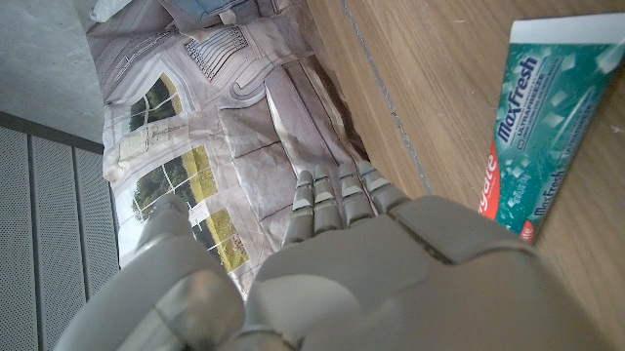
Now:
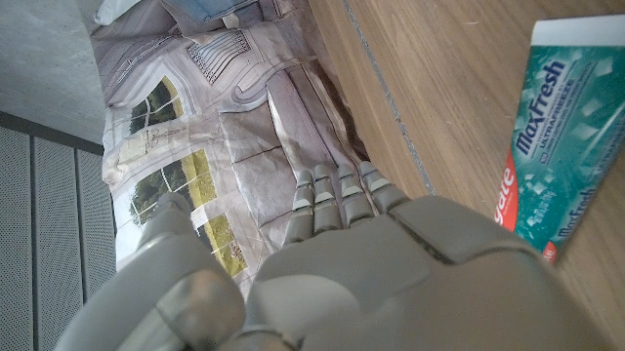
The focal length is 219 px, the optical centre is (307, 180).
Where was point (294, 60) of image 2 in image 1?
[291, 56]
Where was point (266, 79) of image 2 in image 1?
[264, 75]
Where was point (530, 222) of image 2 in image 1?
[510, 203]
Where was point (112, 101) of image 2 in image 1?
[111, 99]
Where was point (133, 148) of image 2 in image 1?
[133, 145]
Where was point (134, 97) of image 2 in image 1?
[132, 94]
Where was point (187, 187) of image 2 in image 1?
[188, 183]
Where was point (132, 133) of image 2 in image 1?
[132, 130]
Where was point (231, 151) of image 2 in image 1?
[231, 147]
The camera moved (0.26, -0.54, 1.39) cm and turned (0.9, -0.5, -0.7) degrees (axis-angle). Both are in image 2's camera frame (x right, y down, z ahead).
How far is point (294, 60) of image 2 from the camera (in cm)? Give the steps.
In image 1: (291, 56)
Lens distortion: small, but non-square pixels can throw off triangulation
Depth: about 64.9 cm
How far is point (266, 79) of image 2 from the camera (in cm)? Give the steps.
In image 1: (264, 75)
Lens distortion: small, but non-square pixels can throw off triangulation
Depth: about 64.7 cm
